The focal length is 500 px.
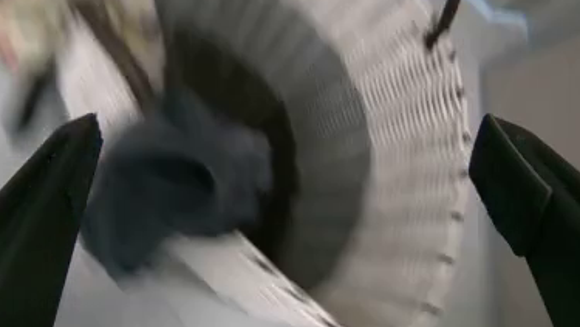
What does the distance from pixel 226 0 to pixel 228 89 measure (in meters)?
0.153

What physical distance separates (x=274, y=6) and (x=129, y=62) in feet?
1.136

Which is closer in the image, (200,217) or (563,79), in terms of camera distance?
(200,217)

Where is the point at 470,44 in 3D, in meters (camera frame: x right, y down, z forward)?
(0.464, -0.309, 1.315)

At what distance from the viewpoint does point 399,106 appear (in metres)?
0.541

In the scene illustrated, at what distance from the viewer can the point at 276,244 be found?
28.30 inches

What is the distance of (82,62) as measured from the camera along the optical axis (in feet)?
1.143

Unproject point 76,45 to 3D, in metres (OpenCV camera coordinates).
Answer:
(-0.154, -0.085, 0.344)

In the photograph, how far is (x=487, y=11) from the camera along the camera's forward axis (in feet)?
4.418

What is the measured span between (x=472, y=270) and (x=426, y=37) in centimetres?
74.8

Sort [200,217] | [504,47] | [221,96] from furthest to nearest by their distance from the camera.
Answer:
[504,47] > [221,96] > [200,217]

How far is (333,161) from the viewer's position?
0.647 m

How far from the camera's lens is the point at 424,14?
1.602ft

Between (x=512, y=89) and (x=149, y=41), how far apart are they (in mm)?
1083

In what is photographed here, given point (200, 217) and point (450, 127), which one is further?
point (450, 127)

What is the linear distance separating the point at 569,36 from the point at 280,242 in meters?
0.876

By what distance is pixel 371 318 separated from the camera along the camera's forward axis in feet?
1.505

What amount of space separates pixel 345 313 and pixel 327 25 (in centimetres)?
31.4

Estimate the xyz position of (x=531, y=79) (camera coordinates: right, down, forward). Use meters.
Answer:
(0.556, -0.195, 1.190)

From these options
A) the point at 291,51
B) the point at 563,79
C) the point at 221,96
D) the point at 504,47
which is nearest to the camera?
the point at 291,51

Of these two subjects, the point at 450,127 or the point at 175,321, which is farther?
the point at 175,321

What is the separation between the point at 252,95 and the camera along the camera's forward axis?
749 mm

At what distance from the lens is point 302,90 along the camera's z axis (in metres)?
0.669
